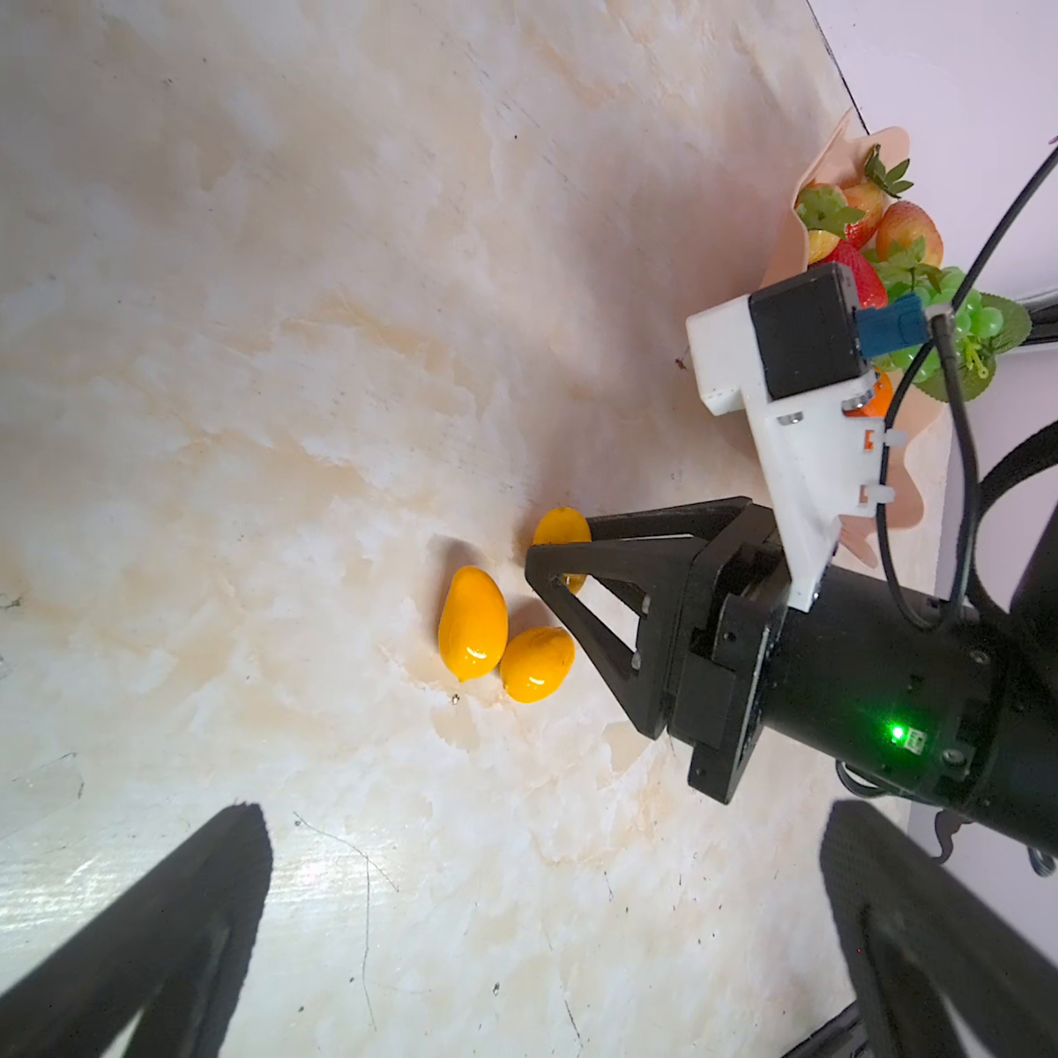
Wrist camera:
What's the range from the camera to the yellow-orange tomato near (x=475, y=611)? Depth: 215 millimetres.
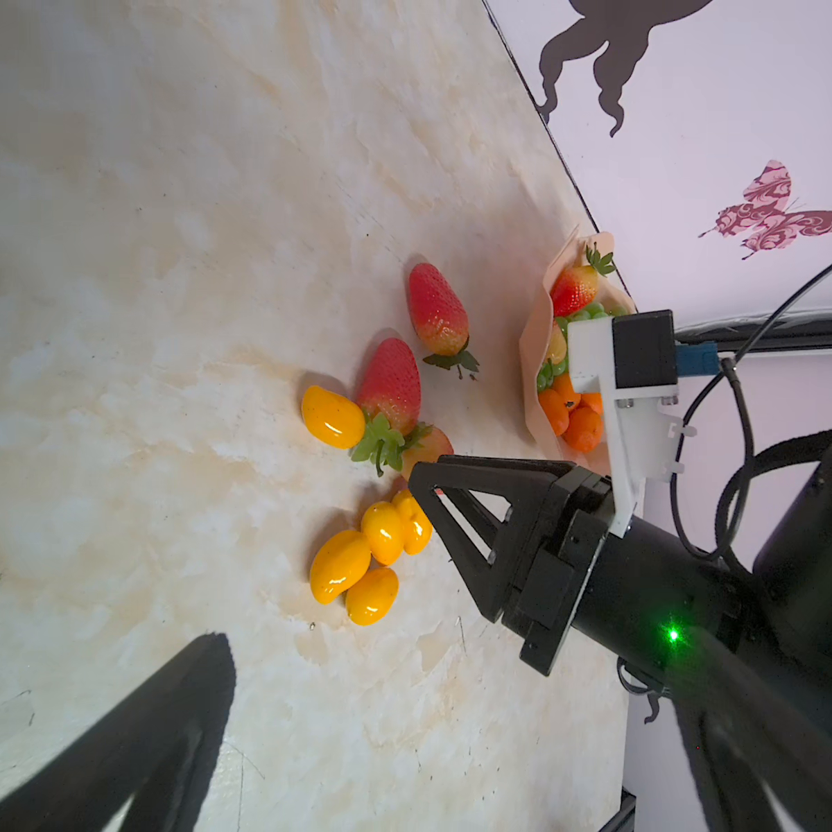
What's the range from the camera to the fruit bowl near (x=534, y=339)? Depth: 368 millimetres.
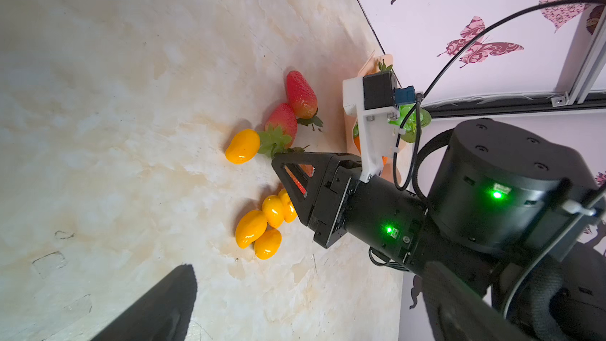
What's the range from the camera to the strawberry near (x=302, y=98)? Depth: 303 millimetres.
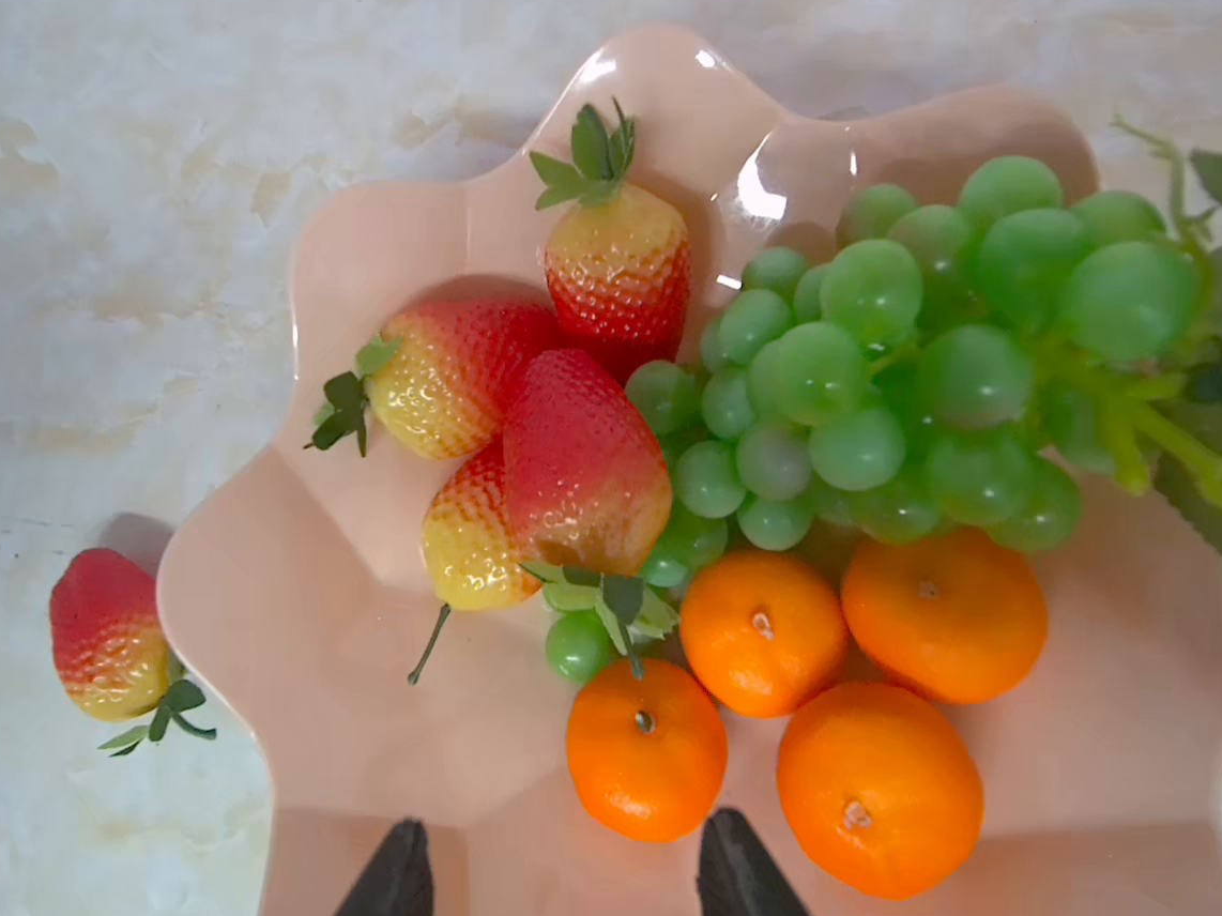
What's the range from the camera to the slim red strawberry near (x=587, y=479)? Depth: 169 millimetres.
